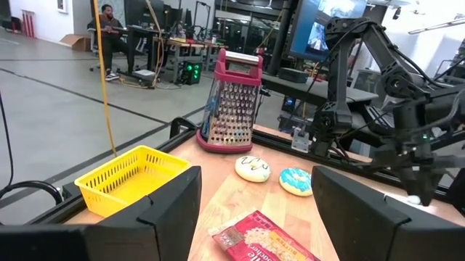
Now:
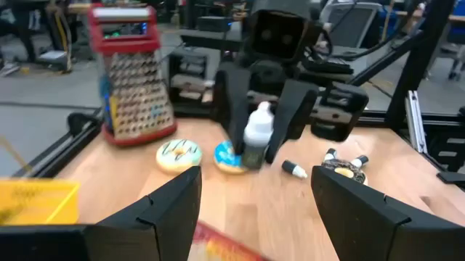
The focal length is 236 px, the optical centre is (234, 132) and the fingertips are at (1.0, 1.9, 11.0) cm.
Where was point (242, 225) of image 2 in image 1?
[297, 232]
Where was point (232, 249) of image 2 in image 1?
[289, 241]
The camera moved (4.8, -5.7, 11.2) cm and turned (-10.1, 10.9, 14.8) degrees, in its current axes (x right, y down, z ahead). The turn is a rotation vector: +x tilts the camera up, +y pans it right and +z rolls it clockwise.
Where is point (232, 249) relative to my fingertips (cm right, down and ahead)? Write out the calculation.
Match in image 1: (289, 241)
Lens distortion: small
Without the rotation = (289, 241) rotated by (10.1, -10.9, -14.8) degrees = (260, 181)
Disparity in y = 181 - 249 = -68 px
Pixels from centre = 181 - 132 = 49 px
Depth = (focal length * move down - pixels from centre * move ahead) / disparity = (236 * (-5.7) - 49 * 11.2) / (-68) = (-1345.2 - 548.8) / (-68) = -1894 / (-68) = 27.9 cm
Right of the camera = (x - centre x) * depth / focal length = (232 - 234) * 27.9 / 236 = -0.2 cm
Down from the camera = (y - centre y) * depth / focal length = (249 - 132) * 27.9 / 236 = 13.8 cm
From the fingertips = (right, down, depth) - fingertips = (-0.2, 13.8, 27.9) - (1.0, 1.9, 11.0) = (-1.2, 11.9, 16.9) cm
Between the fingers? no
